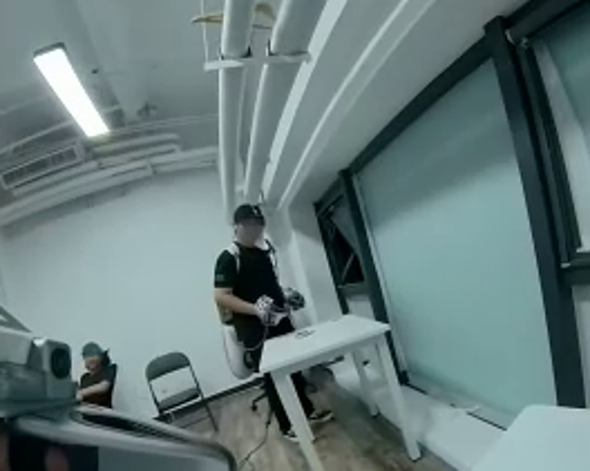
The 3D distance between the spot at pixel <443, 327> and the spot at pixel <383, 295> comes to 0.8 m.
Taking depth into account, the spot at pixel <459, 228> and the spot at pixel <238, 429> are 2.7 m apart.
The spot at pixel <479, 414> and the spot at pixel <164, 407> are 3.2 m apart.
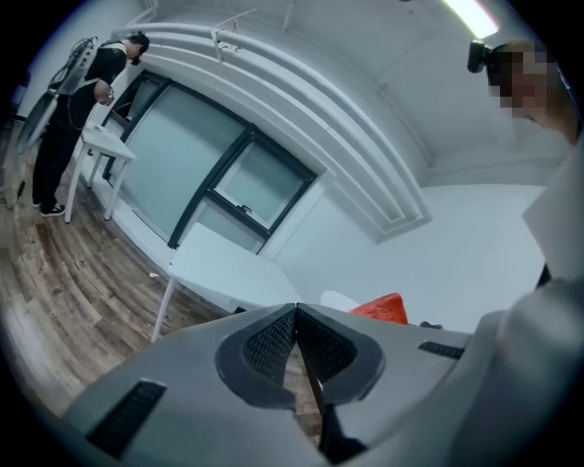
The 3D distance between the spot at pixel <331, 183> and the spot at pixel <213, 208> comes to 1.3 m.
Taking depth into account, the spot at pixel <218, 128> and the spot at pixel <227, 291> are 1.7 m apart.
The spot at pixel <214, 151> and the spot at pixel <368, 284> are 2.2 m apart.
